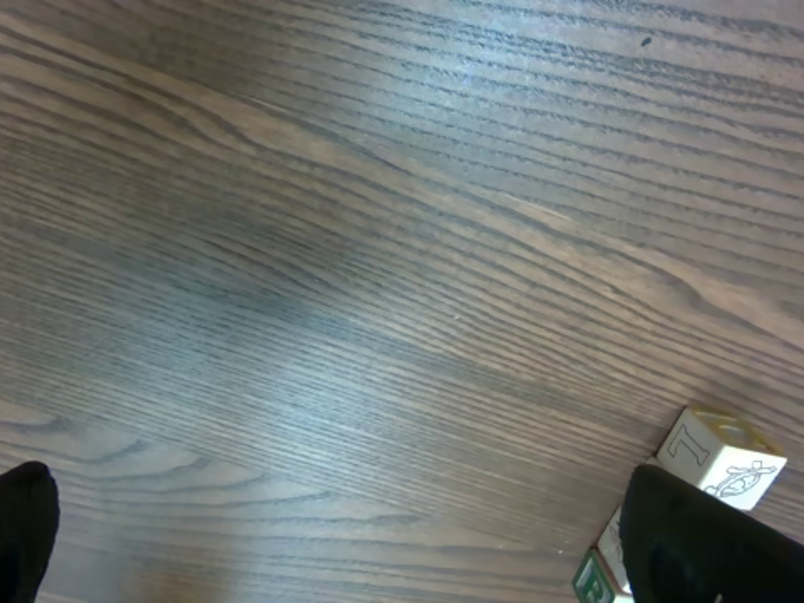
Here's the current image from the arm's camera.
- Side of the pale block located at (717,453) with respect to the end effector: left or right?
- Right.
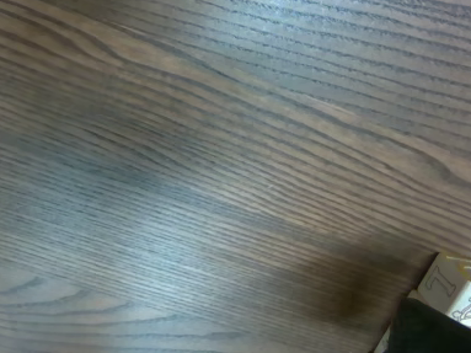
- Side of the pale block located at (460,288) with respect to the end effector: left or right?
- Right.
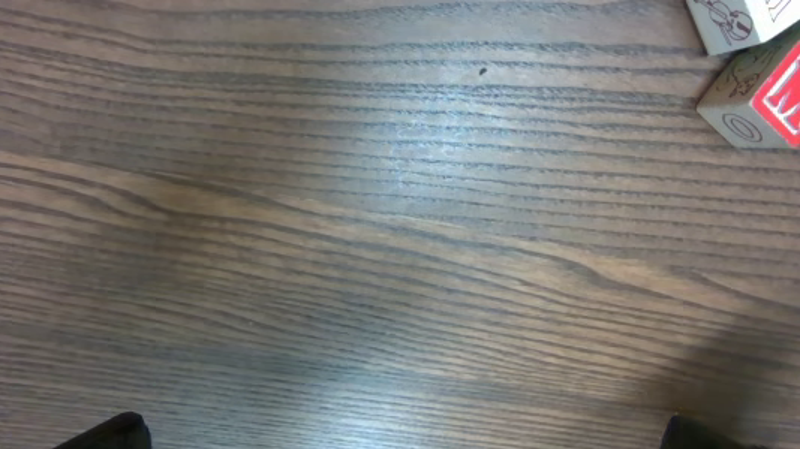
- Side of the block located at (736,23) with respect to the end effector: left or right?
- Right.
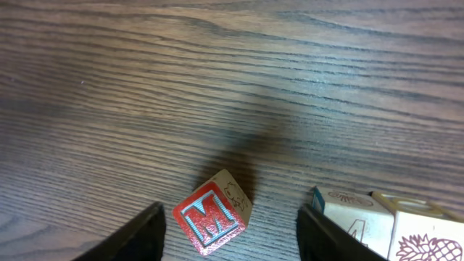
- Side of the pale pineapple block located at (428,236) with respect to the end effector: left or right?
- Right.
